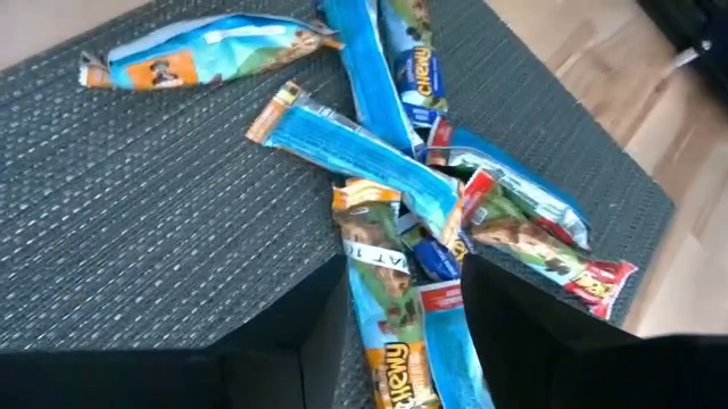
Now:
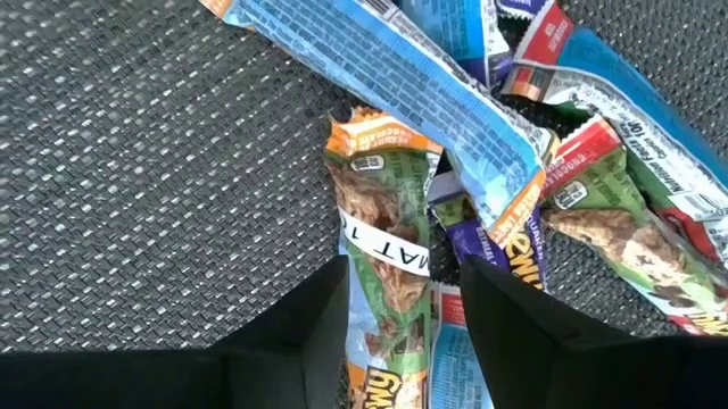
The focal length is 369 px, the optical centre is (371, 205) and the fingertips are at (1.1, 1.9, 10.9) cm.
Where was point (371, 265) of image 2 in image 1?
[372, 271]
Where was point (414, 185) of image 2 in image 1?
[389, 218]
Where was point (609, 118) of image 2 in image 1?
[485, 169]
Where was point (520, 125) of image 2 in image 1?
[440, 175]
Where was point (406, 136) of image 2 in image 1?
[378, 193]
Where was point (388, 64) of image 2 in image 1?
[363, 152]
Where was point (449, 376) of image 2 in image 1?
[440, 343]
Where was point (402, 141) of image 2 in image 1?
[376, 197]
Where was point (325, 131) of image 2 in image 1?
[327, 200]
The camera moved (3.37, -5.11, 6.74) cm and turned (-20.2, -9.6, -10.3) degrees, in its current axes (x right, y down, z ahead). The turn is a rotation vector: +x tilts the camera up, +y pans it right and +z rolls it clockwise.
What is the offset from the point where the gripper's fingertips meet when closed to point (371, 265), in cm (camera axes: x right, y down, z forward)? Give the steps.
Same point in image 1: (372, 271)
Lens distortion: small
Without the rotation = (372, 271) rotated by (20.2, 9.6, 10.3) degrees = (435, 145)
Parallax in y = 145 - 265 = -120 px
Pixels from centre = 145 - 205 = -60 px
Depth = (focal length * move down - pixels from centre * move ahead) / parallax = (369 * (-5.11) - (-60) * 6.74) / (-120) = (-1885.59 - (-404.4)) / (-120) = -1481.19 / (-120) = 12.3 cm
Right of the camera = (x - centre x) * depth / focal length = (371 - 371) * 12.3 / 369 = 0.0 cm
Down from the camera = (y - centre y) * depth / focal length = (265 - 205) * 12.3 / 369 = 2.0 cm
Offset = (right, down, depth) - fingertips = (0.0, 2.0, 12.3) - (1.1, 1.9, 10.9) = (-1.1, 0.1, 1.4) cm
Would the fingertips close on that exact spot? maybe
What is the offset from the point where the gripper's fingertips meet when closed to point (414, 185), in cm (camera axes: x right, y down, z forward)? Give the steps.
Same point in image 1: (389, 218)
Lens distortion: small
Without the rotation = (389, 218) rotated by (20.2, 9.6, 10.3) degrees = (464, 92)
Parallax in y = 92 - 185 = -93 px
Pixels from centre = 92 - 205 = -113 px
Depth = (focal length * move down - pixels from centre * move ahead) / parallax = (369 * (-5.11) - (-113) * 6.74) / (-93) = (-1885.59 - (-761.62)) / (-93) = -1123.97 / (-93) = 12.1 cm
Right of the camera = (x - centre x) * depth / focal length = (414 - 371) * 12.1 / 369 = 1.4 cm
Down from the camera = (y - centre y) * depth / focal length = (185 - 205) * 12.1 / 369 = -0.7 cm
Offset = (right, down, depth) - fingertips = (1.4, -0.7, 12.1) - (1.1, 1.9, 10.9) = (0.3, -2.6, 1.2) cm
Would the fingertips close on that exact spot? no
